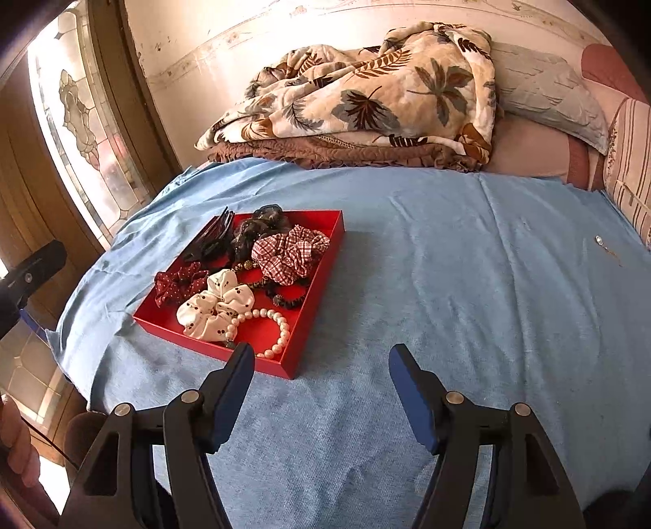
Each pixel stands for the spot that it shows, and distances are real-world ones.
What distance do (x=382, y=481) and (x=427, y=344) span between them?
13.2 cm

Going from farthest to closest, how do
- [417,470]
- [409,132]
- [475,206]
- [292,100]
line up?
1. [292,100]
2. [409,132]
3. [475,206]
4. [417,470]

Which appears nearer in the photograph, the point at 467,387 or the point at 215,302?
the point at 467,387

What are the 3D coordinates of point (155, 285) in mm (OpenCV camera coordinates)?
(-232, 4, 296)

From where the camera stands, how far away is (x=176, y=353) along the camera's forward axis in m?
0.257

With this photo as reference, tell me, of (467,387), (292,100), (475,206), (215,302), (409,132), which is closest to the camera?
(467,387)

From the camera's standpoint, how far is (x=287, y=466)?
0.161 meters

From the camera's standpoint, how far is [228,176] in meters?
0.633

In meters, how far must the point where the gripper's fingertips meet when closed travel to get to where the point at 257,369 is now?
0.122

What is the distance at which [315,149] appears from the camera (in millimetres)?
550

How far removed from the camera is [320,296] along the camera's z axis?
276mm

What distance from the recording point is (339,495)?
137mm

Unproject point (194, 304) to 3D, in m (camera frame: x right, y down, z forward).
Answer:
(-0.142, 0.025, 0.256)

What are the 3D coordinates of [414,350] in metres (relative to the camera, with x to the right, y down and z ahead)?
(0.088, 0.065, 0.218)

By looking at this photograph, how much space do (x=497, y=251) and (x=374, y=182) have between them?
278 millimetres

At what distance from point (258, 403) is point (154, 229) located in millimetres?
520

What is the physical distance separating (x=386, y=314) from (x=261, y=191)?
16.46 inches

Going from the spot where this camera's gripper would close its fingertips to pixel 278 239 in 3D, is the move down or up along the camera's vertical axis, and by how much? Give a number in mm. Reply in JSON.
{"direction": "up", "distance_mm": 88}

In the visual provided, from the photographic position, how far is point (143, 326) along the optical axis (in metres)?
0.272

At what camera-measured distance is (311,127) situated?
0.500 meters

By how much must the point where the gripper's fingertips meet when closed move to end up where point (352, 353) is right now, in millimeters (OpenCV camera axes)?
(29, 31, 100)

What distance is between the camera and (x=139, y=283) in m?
0.376

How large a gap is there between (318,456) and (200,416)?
141 millimetres

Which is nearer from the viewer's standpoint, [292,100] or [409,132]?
[409,132]

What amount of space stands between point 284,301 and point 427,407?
222 mm

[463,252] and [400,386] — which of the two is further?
[463,252]

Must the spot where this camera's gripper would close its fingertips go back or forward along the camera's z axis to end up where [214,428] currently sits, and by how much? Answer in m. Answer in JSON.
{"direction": "back", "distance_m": 0.066}
